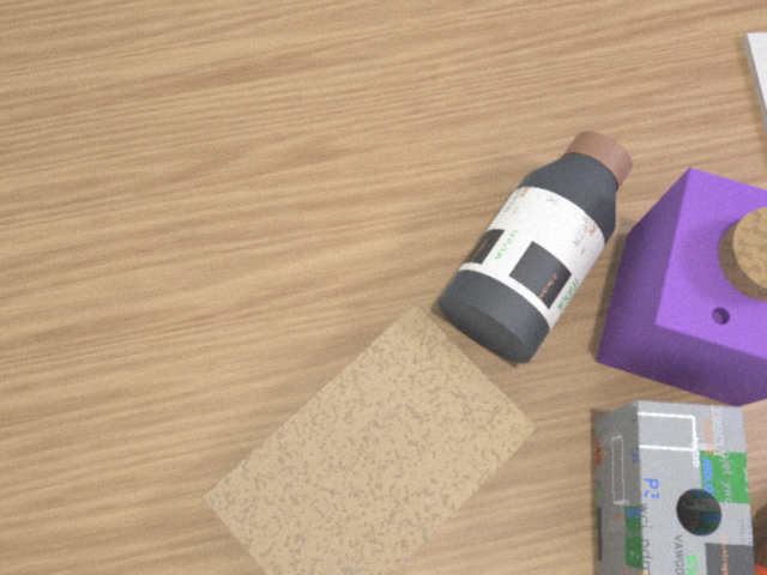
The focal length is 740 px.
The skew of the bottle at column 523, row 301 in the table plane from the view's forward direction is 31°.
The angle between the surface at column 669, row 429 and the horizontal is 0°.
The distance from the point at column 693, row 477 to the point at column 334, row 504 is 13.8 cm.
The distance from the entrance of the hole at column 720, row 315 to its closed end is 0.6 cm.
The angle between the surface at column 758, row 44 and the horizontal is 1°.
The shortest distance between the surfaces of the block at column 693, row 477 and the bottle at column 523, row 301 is 3.9 cm.
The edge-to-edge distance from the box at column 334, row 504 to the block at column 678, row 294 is 4.6 cm.
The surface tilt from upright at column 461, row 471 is 90°.
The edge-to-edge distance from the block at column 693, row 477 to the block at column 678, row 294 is 1.4 cm.
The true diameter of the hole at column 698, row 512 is 1.7 cm.
